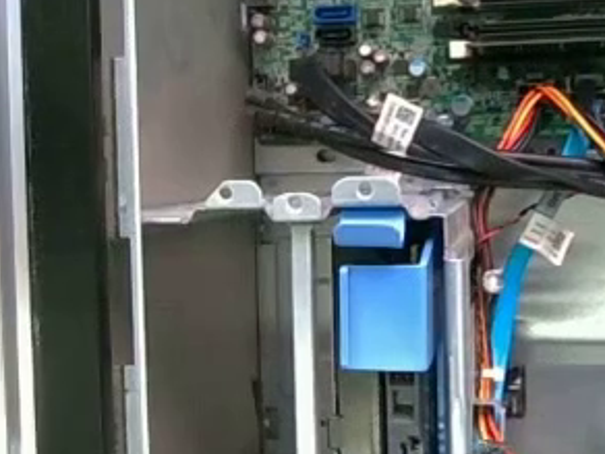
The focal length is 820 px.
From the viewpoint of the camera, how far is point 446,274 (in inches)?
8.22

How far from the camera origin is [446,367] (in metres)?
0.210

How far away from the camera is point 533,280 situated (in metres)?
0.345

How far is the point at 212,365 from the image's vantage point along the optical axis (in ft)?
1.031

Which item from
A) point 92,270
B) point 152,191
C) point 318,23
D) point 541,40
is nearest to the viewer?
point 92,270

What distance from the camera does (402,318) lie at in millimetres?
201

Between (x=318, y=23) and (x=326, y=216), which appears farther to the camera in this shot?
(x=318, y=23)

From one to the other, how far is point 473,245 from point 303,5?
137mm

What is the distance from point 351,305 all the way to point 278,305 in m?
0.171

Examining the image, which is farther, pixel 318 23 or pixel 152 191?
pixel 318 23

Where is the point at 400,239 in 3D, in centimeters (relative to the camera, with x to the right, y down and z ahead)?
(2.4, 0.3, 19.7)

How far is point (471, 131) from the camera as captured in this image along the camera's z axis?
32.8 cm

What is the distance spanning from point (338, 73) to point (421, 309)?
0.492 feet

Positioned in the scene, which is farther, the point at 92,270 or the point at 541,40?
the point at 541,40

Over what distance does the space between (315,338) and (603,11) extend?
0.609ft

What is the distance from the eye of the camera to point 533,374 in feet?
1.142

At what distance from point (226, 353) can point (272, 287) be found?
51 mm

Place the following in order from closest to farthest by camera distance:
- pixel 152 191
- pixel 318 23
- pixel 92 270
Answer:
pixel 92 270 → pixel 152 191 → pixel 318 23

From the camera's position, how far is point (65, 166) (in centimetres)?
20.3

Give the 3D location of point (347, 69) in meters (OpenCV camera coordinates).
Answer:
(0.018, -0.063, 0.325)

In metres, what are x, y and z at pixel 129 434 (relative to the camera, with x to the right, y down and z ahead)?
(-0.042, 0.051, 0.212)

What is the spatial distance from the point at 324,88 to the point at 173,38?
0.176 feet

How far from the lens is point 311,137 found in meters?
0.294
